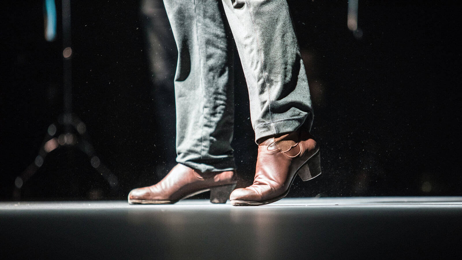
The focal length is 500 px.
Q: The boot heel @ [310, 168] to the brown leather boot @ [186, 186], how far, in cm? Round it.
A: My estimate is 34 centimeters.
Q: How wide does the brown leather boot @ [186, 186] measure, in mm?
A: I'd estimate 87 millimeters.
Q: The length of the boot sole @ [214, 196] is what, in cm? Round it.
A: close to 29 centimeters
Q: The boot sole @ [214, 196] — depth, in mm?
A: The depth is 1333 millimeters.
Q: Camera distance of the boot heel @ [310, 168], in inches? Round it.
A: Somewhere near 47 inches.
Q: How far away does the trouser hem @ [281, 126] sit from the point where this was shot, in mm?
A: I'd say 1127 millimeters.
